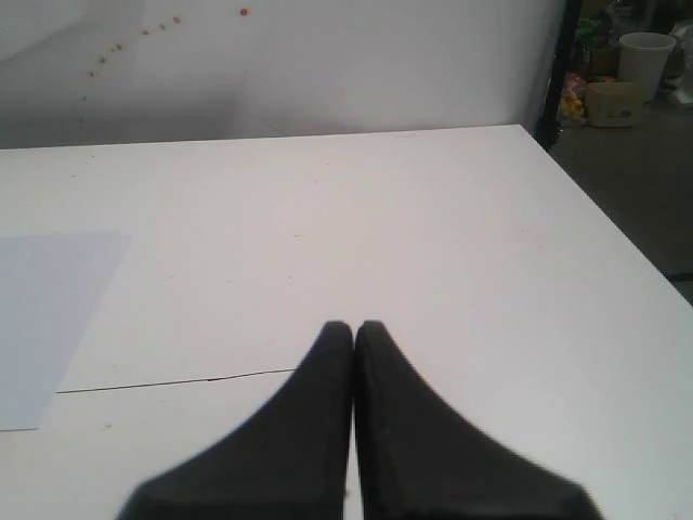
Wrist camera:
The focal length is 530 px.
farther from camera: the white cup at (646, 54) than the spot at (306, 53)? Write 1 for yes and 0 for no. 1
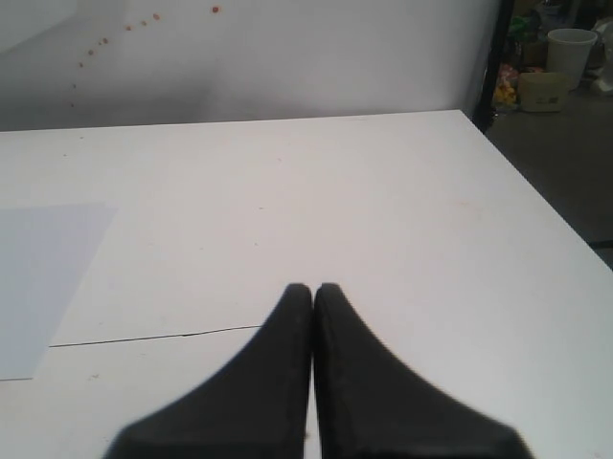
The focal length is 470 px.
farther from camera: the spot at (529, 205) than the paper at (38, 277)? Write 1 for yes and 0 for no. 1
